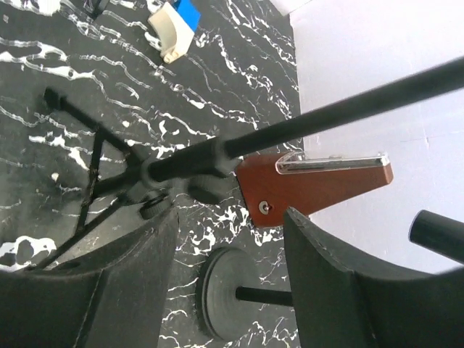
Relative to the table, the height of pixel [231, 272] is 18 mm.
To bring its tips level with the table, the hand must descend 163 mm.
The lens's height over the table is 258 mm.
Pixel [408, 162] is 199 mm above the table.
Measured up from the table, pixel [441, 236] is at 242 mm.
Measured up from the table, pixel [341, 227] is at 62 mm.
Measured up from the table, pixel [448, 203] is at 247 mm.
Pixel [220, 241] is 0 mm above the table.
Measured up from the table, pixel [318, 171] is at 120 mm.
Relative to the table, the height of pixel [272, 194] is 49 mm.
